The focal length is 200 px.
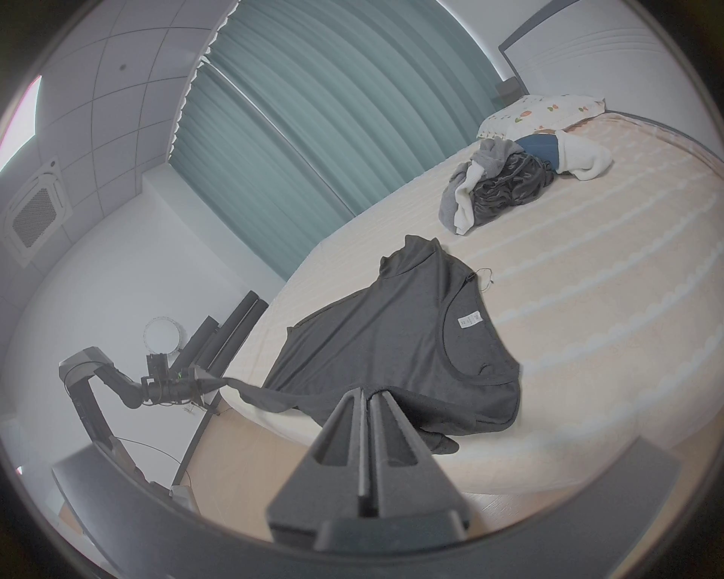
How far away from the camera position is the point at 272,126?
130.8 cm

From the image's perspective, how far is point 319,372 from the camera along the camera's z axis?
391 mm

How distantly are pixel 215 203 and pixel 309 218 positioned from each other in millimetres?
1464

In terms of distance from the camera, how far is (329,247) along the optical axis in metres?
1.318

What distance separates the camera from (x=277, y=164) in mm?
1553

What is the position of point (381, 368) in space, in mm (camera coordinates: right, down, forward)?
(32, 127, 301)

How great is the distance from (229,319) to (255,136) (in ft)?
6.817

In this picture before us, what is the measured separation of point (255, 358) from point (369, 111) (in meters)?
1.685

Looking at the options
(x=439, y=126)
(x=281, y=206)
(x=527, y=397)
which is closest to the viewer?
(x=527, y=397)

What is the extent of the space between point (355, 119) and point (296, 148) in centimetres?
56.3

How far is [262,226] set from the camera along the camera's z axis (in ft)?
7.129

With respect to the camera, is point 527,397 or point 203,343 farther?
point 203,343

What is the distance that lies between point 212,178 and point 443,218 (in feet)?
8.957

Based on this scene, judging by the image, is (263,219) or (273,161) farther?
(263,219)

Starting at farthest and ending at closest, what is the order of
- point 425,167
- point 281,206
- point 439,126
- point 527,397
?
point 281,206, point 425,167, point 439,126, point 527,397

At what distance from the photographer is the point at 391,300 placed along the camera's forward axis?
0.407 metres

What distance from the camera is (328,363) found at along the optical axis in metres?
0.395

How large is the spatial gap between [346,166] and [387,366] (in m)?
1.646

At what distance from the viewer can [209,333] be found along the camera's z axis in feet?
6.425

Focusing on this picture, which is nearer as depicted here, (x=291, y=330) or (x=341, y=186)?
(x=291, y=330)

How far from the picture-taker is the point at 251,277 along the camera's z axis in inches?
98.63

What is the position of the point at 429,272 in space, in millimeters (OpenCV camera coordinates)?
(138, -35, 383)

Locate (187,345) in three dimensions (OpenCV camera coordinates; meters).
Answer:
(-2.016, 0.651, 1.743)
